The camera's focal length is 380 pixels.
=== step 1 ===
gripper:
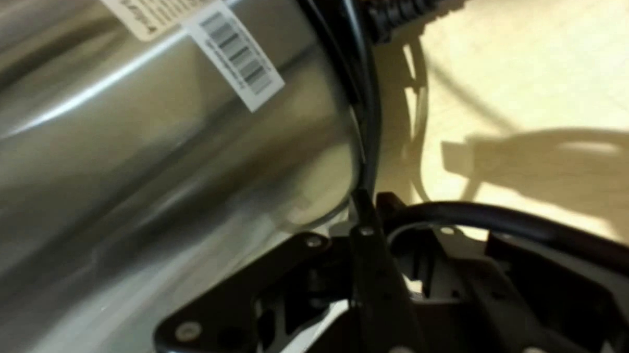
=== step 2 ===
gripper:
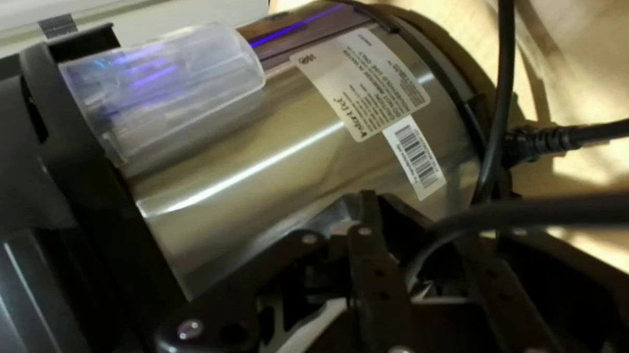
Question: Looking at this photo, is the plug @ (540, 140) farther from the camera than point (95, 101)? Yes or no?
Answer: Yes.

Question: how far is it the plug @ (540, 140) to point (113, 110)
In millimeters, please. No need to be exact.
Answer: 197

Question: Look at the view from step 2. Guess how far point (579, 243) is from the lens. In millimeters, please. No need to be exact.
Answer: 234

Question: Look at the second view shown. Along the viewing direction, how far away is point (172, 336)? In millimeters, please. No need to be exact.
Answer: 82

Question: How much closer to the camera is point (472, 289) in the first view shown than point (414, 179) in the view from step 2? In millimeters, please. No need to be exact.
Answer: 97

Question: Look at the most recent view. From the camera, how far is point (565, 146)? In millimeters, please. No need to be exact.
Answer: 185

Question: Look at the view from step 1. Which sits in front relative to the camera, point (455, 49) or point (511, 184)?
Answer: point (455, 49)

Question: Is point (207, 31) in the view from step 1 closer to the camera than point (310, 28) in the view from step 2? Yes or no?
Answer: Yes.

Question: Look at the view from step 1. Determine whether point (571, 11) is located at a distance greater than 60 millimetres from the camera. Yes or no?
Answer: Yes.

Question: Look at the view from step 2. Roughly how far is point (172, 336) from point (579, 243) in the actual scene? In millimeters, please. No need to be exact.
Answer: 246

